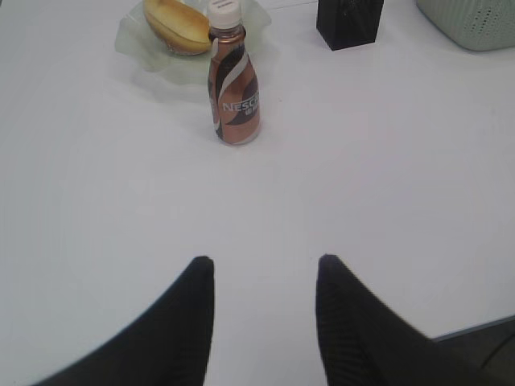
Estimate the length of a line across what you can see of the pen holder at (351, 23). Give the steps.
True size ≈ 9.4 cm
Edges: (316, 25), (378, 25)
Size in pixels = 378 - 316 = 62 px
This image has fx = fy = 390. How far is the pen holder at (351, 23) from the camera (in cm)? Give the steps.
Depth = focal length * true size / size in pixels = 390 * 9.4 / 62 = 59.1 cm
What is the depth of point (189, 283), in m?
0.098
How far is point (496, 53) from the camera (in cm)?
57.4
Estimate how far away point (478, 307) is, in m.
0.345
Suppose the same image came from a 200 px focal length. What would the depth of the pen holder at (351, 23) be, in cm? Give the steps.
Depth = focal length * true size / size in pixels = 200 * 9.4 / 62 = 30.3 cm
